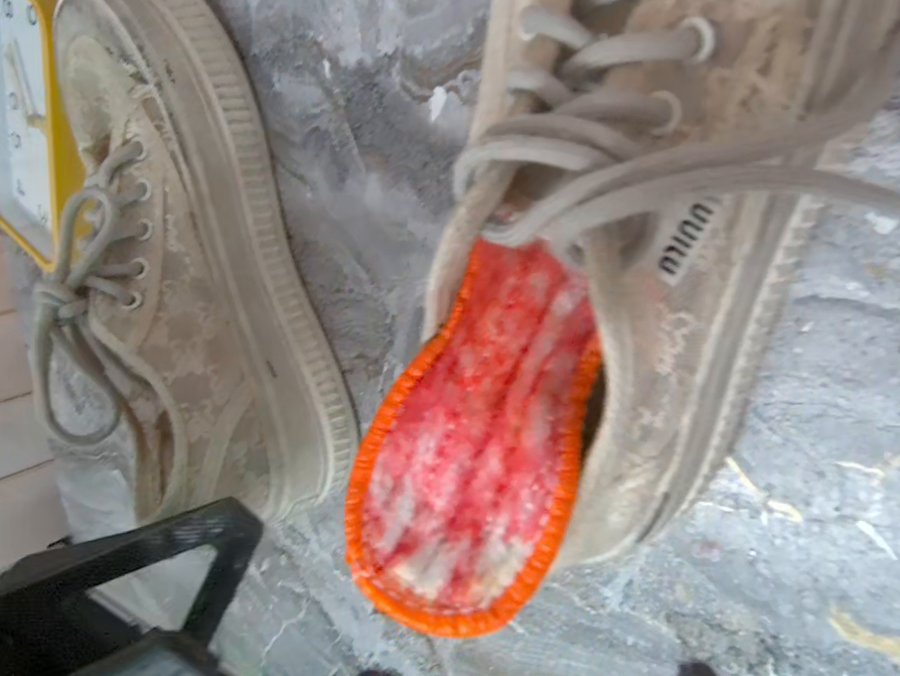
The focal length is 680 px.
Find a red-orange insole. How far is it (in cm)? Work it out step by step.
Pixel: (473, 446)
Endpoints: (383, 407), (579, 469)
Apparent size = sqrt((579 - 383)^2 + (469 - 407)^2) = 206 px
Physical size ≈ 5.2 cm
Distance = focal length * physical size / apparent size = 680 * 5.2 / 206 = 17.2 cm
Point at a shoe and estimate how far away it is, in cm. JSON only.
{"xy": [171, 303], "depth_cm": 28.2}
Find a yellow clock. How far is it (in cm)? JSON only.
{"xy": [24, 144], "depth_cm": 37.8}
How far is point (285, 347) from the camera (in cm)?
30.7
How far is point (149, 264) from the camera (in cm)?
28.4
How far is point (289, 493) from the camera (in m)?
0.304
